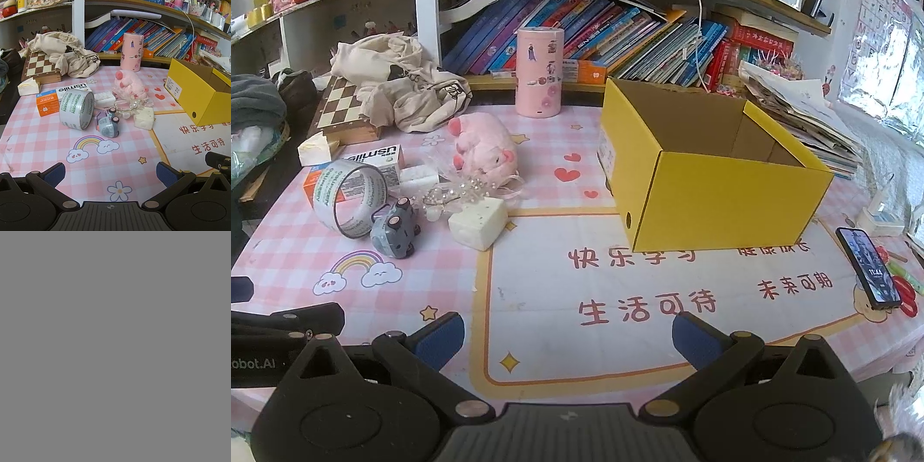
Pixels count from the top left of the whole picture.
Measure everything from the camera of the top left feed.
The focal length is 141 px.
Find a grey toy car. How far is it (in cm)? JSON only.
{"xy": [108, 124], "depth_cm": 26.9}
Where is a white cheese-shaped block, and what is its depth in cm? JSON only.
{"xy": [144, 118], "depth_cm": 30.2}
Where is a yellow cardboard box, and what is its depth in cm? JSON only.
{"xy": [210, 97], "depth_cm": 27.4}
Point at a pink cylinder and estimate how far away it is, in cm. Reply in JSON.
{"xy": [131, 52], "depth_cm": 48.8}
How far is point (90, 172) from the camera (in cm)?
23.7
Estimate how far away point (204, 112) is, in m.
0.303
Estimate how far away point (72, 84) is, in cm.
44.9
